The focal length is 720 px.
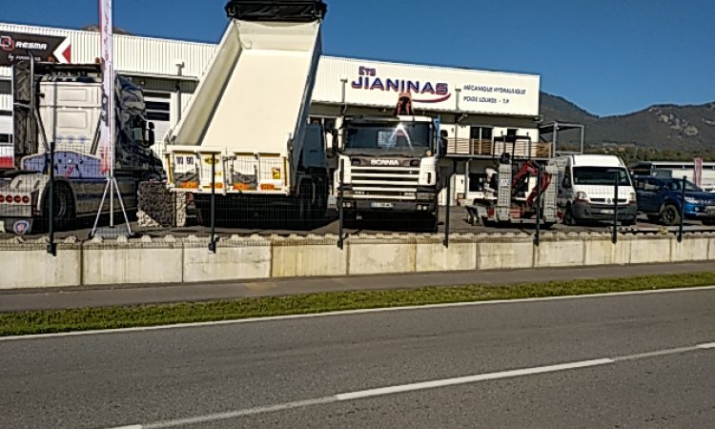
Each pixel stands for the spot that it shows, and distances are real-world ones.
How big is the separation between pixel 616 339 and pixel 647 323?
4.88ft

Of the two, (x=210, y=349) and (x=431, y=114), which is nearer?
(x=210, y=349)

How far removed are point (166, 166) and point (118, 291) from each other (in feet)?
13.9

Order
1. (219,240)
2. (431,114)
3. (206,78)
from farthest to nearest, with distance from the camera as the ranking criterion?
(431,114) > (206,78) > (219,240)

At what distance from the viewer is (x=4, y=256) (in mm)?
12195

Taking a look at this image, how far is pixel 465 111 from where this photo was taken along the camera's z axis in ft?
150

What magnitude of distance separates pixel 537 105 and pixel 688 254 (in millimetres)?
30371

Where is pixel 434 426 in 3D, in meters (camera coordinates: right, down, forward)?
(0.59, 1.64, 5.59)

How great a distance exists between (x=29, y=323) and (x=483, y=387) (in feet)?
20.1

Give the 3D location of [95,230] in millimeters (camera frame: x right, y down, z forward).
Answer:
(-5067, 305, 14031)

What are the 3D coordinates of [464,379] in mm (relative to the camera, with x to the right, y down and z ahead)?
(1033, 1592, 6977)

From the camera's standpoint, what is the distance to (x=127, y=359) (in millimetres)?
7660

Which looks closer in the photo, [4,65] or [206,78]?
[206,78]

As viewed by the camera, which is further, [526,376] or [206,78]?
[206,78]

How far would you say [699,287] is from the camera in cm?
1426

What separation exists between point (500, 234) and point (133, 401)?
38.1 feet

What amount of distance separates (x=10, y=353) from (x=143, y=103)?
44.1ft

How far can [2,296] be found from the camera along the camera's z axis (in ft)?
37.9

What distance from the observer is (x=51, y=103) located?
58.3 feet

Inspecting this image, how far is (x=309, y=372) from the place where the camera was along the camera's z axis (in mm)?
7238

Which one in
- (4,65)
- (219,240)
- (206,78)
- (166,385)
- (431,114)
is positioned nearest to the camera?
(166,385)

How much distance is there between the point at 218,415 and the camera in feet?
19.0

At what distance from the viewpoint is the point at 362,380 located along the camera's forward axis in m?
6.90
